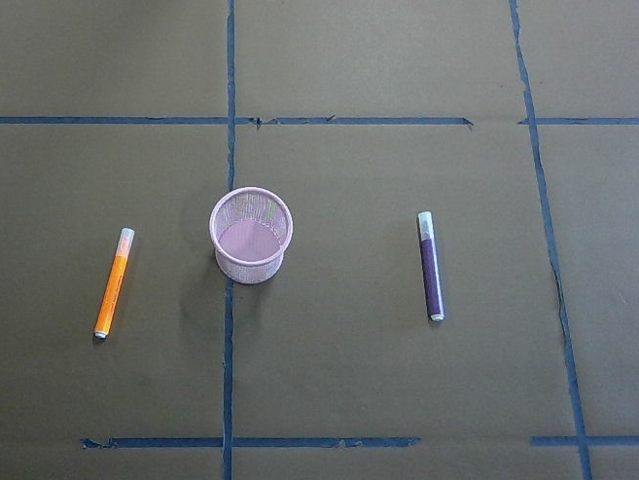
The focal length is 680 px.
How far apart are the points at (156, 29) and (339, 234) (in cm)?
38.3
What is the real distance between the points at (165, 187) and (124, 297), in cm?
14.7
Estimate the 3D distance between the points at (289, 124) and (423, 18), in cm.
25.3
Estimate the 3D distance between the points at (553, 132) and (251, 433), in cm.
54.8
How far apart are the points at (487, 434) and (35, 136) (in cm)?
65.9
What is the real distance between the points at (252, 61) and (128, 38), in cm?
17.5
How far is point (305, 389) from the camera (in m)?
0.775
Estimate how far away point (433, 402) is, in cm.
77.3
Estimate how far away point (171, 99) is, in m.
0.910
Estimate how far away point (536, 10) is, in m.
0.969
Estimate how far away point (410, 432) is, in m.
0.763
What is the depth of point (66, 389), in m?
0.779
